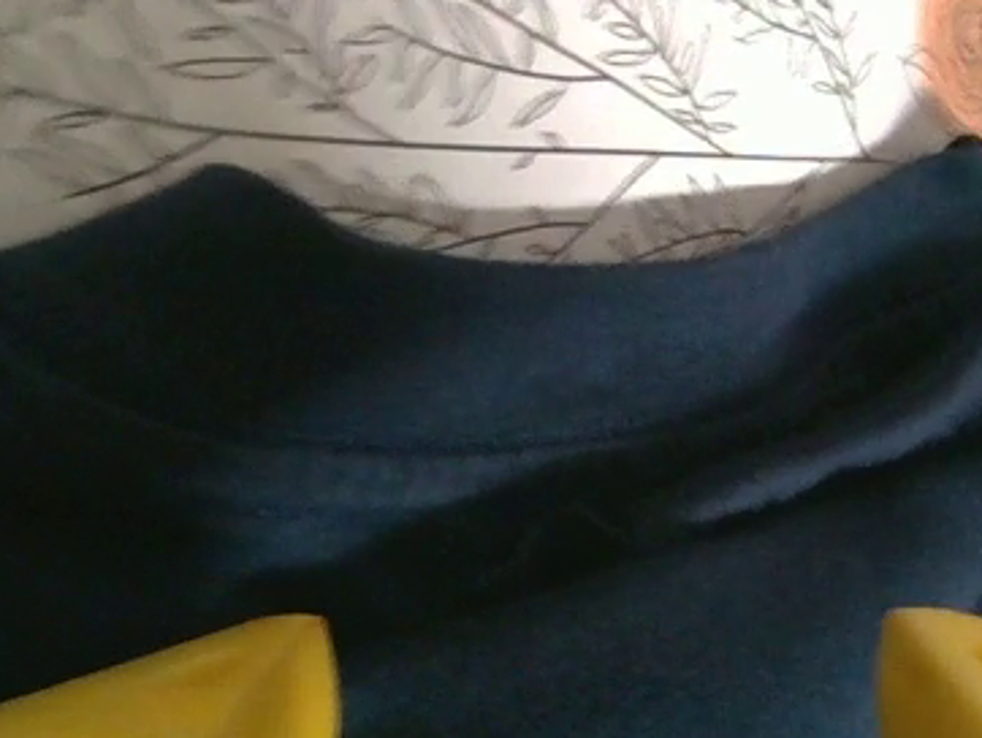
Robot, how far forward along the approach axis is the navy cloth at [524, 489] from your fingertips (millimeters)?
28 millimeters

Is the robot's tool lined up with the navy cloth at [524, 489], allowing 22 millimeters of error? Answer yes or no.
Yes

